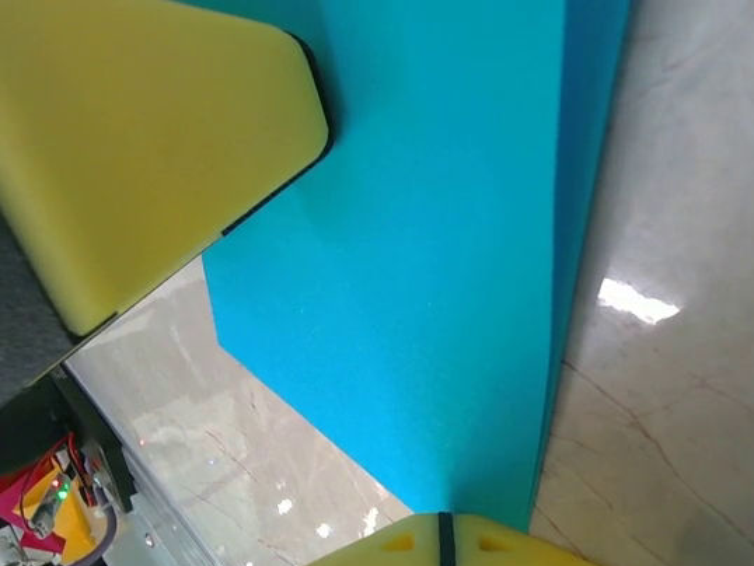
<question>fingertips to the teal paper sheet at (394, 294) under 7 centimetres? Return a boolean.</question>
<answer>True</answer>
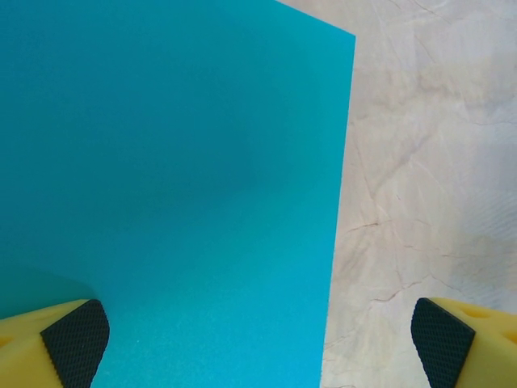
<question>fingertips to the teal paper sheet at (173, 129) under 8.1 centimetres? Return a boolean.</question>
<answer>True</answer>
